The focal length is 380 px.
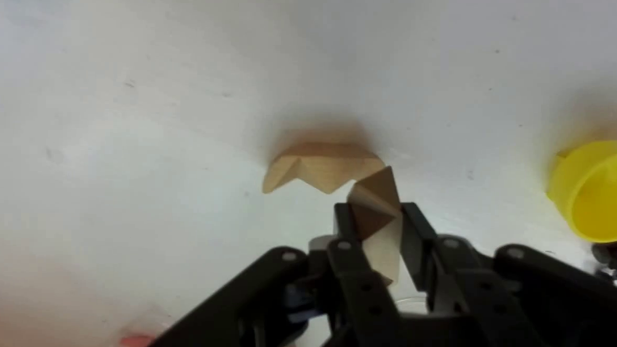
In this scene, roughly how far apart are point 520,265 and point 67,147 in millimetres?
231

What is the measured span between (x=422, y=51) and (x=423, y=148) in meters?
0.055

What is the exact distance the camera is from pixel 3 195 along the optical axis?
0.232m

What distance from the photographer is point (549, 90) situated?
8.45 inches

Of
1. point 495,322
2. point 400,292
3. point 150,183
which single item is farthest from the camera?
point 400,292

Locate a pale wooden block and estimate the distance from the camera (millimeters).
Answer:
(382, 246), 156 millimeters

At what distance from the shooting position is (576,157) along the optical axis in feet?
0.715

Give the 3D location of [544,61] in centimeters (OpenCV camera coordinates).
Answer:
(12.7, -6.0, 20.8)

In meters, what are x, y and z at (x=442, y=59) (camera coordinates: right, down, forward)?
(0.071, -0.061, 0.205)

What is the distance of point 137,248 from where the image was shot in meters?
0.252

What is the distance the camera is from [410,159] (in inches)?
9.05

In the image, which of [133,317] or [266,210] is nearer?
[266,210]

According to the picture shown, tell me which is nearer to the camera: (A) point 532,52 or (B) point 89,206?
(A) point 532,52

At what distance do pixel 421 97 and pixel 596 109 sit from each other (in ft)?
0.335

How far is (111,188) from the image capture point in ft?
0.764

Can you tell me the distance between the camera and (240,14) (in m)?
0.193

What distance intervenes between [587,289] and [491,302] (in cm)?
3.2

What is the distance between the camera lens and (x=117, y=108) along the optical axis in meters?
0.212
